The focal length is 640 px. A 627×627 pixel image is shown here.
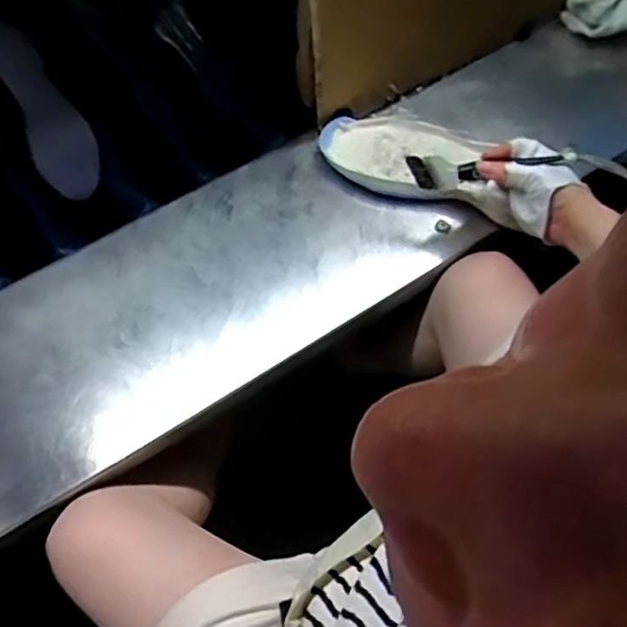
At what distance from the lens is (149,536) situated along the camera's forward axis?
57.8cm

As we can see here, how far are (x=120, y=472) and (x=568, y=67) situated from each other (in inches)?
30.28

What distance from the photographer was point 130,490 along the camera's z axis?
63.5 centimetres

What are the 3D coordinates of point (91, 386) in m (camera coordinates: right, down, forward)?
(-0.226, 0.075, 0.655)

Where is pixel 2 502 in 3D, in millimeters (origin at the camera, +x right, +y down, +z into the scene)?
(-321, 195, 664)

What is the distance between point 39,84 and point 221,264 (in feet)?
1.131

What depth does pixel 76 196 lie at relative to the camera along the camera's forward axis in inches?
32.42

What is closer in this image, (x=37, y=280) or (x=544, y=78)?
(x=37, y=280)

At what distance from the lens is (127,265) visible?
724mm

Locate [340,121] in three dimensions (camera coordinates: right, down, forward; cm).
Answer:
(3.3, -23.2, 78.1)

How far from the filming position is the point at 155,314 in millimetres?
700

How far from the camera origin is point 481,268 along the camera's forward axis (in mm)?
702

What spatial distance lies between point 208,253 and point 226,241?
0.95 inches

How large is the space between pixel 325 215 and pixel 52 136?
0.359 metres

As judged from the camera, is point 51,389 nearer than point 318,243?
Yes

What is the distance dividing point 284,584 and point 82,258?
414 mm

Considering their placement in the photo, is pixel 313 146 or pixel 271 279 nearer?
pixel 271 279

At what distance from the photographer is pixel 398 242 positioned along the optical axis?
0.759m

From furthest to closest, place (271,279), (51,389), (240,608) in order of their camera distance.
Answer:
(271,279), (51,389), (240,608)

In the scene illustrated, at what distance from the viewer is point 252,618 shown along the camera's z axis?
0.547m

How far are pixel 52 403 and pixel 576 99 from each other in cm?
75.2

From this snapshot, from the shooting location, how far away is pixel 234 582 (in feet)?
1.857

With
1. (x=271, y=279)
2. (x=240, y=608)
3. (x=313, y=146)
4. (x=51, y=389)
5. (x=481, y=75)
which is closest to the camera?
(x=240, y=608)
